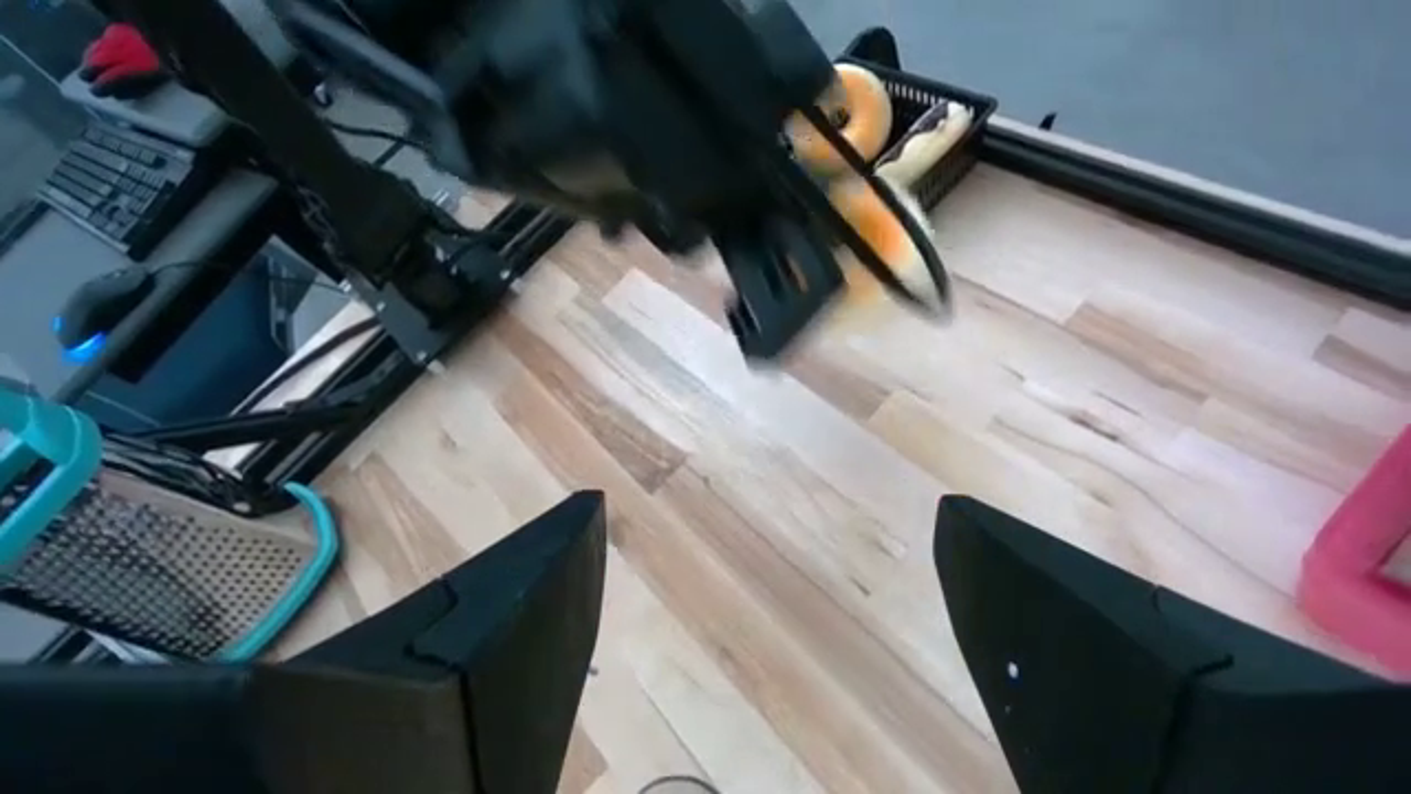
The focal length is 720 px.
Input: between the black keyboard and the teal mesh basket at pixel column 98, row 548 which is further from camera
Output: The black keyboard
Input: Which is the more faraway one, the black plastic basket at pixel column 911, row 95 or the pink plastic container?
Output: The black plastic basket
